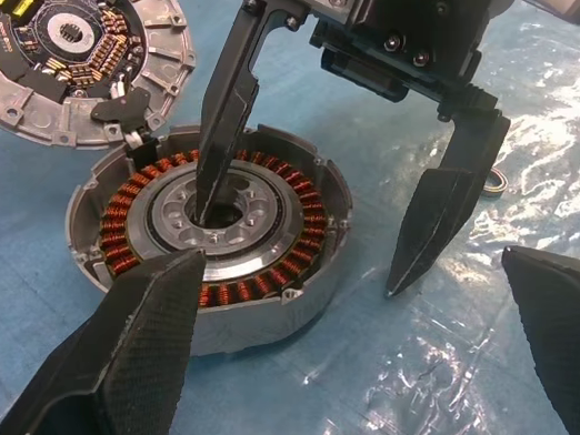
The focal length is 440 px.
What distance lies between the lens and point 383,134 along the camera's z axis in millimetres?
237

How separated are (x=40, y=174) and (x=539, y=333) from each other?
0.205 meters

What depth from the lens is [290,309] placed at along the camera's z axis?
0.427 feet

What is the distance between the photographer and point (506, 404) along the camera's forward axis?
137 millimetres

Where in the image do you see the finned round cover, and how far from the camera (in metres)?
(66, 41), 0.164 metres

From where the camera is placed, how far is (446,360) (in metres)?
0.147

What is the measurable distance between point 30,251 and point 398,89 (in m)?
0.152

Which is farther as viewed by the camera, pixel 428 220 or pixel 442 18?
pixel 428 220

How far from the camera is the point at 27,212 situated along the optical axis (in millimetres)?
184

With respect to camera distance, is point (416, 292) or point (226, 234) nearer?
point (226, 234)

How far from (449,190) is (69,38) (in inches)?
5.88

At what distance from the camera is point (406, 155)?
22.6 centimetres

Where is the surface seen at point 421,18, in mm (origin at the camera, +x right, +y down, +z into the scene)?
(38, -57, 123)

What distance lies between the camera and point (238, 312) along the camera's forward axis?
12.4 cm

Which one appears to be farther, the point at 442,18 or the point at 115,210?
the point at 115,210

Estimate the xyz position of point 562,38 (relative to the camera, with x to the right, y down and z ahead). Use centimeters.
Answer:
(22.8, -15.0, 35.2)

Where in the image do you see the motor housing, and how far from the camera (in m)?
(212, 240), 0.141 m

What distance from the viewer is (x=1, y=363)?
139 millimetres

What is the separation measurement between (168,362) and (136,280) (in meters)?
0.017
